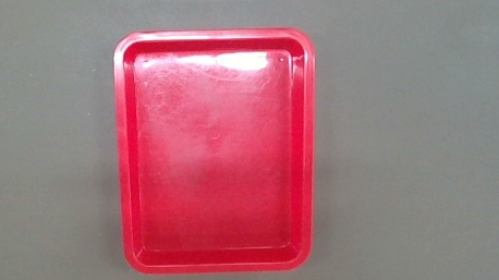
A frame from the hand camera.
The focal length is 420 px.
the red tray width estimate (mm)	266
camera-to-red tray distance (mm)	601
